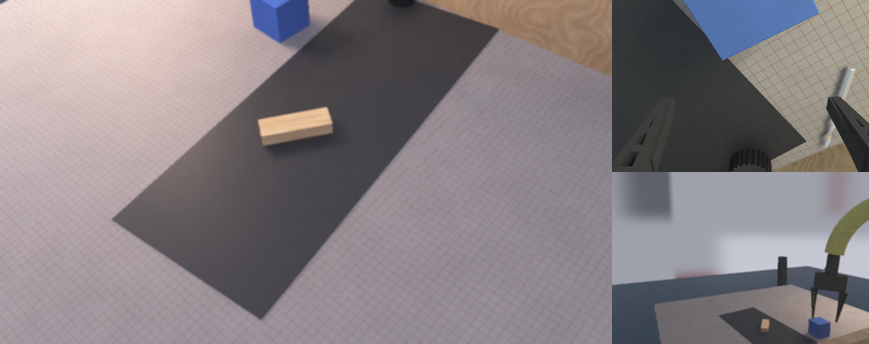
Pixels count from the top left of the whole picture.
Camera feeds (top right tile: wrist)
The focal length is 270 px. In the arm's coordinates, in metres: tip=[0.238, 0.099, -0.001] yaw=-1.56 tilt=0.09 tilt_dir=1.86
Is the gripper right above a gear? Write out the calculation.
Gear: pixel (750, 166)
Going straight down, the gripper lands at: (752, 39)
Offset right in the image ~ 0.002 m
Offset up in the image ~ -0.114 m
Image right, in the arm's axes = (cos(yaw), sin(yaw)) = (cos(-1.56), sin(-1.56)) = (0.011, -1.000)
Image up, in the arm's axes = (-sin(yaw), cos(yaw)) = (1.000, 0.011)
Move = offset right * image right + offset up * image up = 0.002 * (0.011, -1.000) + (-0.114) * (1.000, 0.011) = (-0.114, -0.003) m
Target = tip + move = (0.238, 0.099) + (-0.114, -0.003) = (0.124, 0.096) m
Length of the move = sqrt((-0.114)**2 + (-0.003)**2) = 0.114 m
Lined up (within 0.02 m)? 0.114 >= 0.02, so no
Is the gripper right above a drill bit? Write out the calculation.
Drill bit: pixel (843, 94)
Going straight down, the gripper lands at: (752, 39)
Offset right in the image ~ 0.074 m
Offset up in the image ~ -0.043 m
Image right, in the arm's axes = (cos(yaw), sin(yaw)) = (cos(-1.56), sin(-1.56)) = (0.011, -1.000)
Image up, in the arm's axes = (-sin(yaw), cos(yaw)) = (1.000, 0.011)
Move = offset right * image right + offset up * image up = 0.074 * (0.011, -1.000) + (-0.043) * (1.000, 0.011) = (-0.042, -0.074) m
Target = tip + move = (0.238, 0.099) + (-0.042, -0.074) = (0.196, 0.025) m
Length of the move = sqrt((-0.042)**2 + (-0.074)**2) = 0.085 m
Lined up (within 0.02 m)? 0.085 >= 0.02, so no
